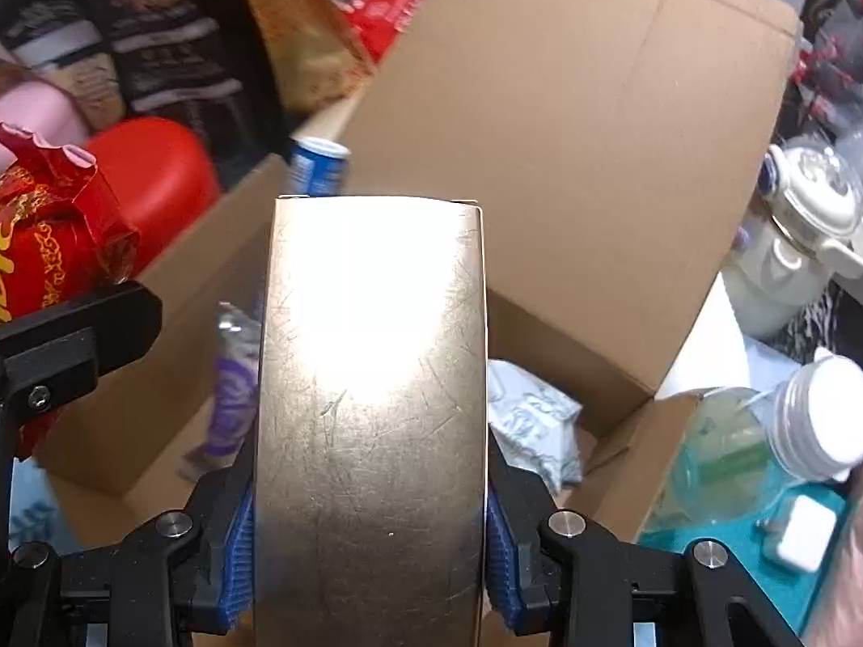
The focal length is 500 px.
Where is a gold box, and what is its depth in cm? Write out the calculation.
Location: (372, 432)
Edge pixels: (257, 437), (486, 442)
Span in the image = √((486 − 257)² + (442 − 437)²) = 229 px
True span ≈ 4.3 cm
Distance from the camera = focal length × true span / span in the image = 500 × 4.3 / 229 = 9.4 cm
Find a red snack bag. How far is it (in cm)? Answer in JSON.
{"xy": [8, 261], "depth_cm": 8.7}
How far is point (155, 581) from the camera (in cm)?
6.0
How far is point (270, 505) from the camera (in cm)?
8.6
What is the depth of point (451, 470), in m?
0.087
